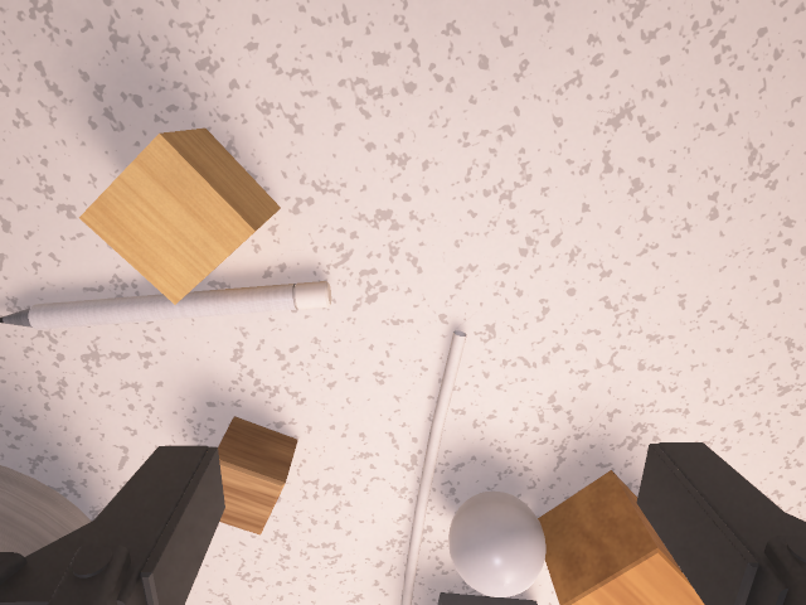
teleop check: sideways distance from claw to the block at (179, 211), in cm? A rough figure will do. Should be 7cm to the left.
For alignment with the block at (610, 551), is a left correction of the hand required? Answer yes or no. no
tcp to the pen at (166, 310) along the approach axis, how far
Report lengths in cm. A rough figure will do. Close to 10cm.
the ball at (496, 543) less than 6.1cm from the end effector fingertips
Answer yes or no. no
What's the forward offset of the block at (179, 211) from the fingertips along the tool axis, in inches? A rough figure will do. 3in.
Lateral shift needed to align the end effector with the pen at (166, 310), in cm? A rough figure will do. Maybe 9cm to the left.
